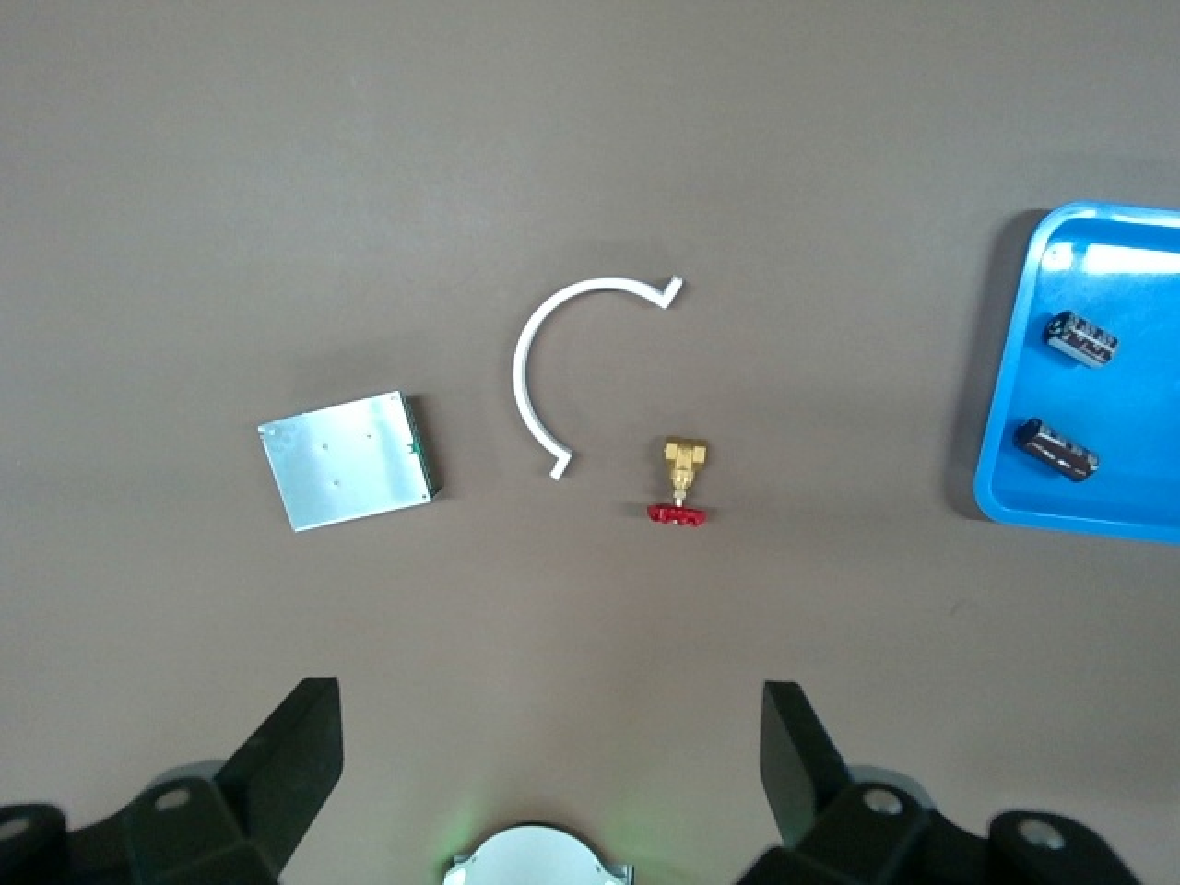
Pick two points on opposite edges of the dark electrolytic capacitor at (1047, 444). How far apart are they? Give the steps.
Real size ~ 6.8 cm
Opposite edges: (1021, 428), (1092, 473)
Size in pixels = sqrt((1092 - 1021)**2 + (473 - 428)**2) = 84 px
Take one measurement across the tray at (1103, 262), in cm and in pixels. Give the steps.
Real size ~ 26.6 cm
Opposite edges: (1077, 203), (1077, 530)
Size in pixels = 530 - 203 = 327 px
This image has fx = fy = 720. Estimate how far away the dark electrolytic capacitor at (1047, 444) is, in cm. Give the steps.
Depth = focal length * real size / size in pixels = 720 * 6.8 / 84 = 58.3 cm
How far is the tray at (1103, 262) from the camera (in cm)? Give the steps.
Depth = focal length * real size / size in pixels = 720 * 26.6 / 327 = 58.6 cm
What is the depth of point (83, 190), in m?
0.607
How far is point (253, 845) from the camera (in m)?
0.088
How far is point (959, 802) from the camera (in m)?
0.698
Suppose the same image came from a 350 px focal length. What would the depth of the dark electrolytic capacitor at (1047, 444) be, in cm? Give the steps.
Depth = focal length * real size / size in pixels = 350 * 6.8 / 84 = 28.3 cm
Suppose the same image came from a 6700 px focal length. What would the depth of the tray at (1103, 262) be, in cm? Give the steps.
Depth = focal length * real size / size in pixels = 6700 * 26.6 / 327 = 545.0 cm
